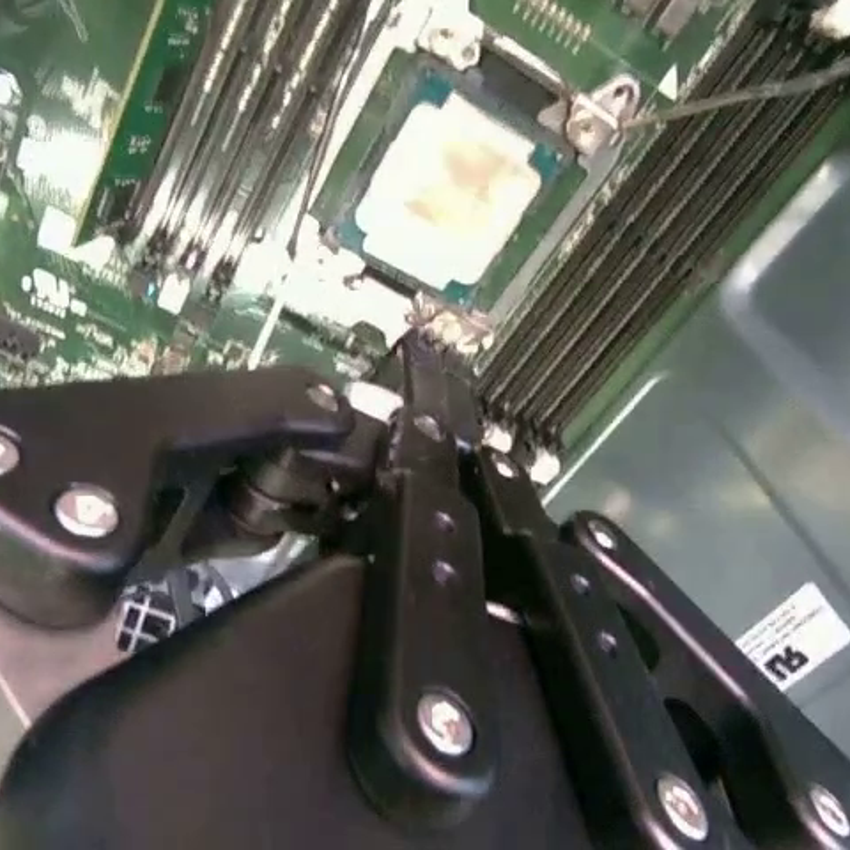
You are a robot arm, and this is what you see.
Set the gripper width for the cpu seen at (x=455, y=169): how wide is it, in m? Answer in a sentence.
From the image, the width of the cpu seen at (x=455, y=169) is estimated at 0.043 m.

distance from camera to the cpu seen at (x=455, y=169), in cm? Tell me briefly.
The depth of the cpu seen at (x=455, y=169) is 19.6 cm.

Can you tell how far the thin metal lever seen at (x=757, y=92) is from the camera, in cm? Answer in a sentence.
The z-distance from the camera to the thin metal lever seen at (x=757, y=92) is 18.8 cm.

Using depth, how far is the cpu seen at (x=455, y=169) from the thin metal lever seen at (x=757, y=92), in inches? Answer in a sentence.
The distance from the cpu seen at (x=455, y=169) to the thin metal lever seen at (x=757, y=92) is 3.3 in.

